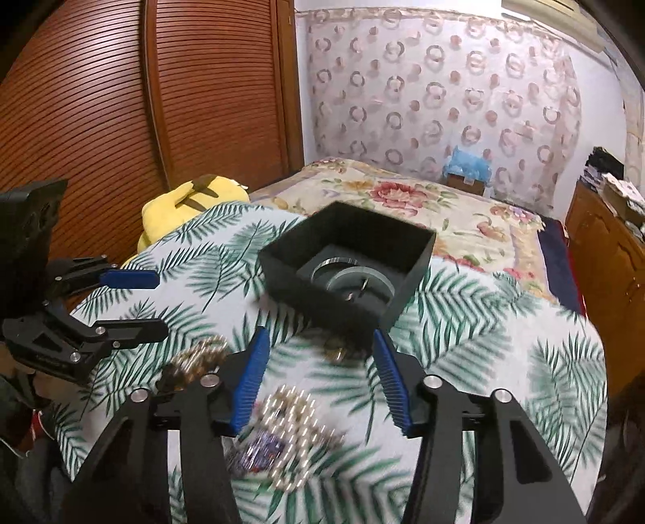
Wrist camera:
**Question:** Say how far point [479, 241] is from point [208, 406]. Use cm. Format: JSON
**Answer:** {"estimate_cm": 98.6}

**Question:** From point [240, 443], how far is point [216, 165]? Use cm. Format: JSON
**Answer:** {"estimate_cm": 107.2}

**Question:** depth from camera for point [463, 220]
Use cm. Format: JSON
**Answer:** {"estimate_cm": 93.1}

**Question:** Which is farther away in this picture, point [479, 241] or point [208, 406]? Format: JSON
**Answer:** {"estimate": "point [479, 241]"}

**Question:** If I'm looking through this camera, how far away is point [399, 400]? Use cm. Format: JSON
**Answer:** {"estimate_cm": 7.1}

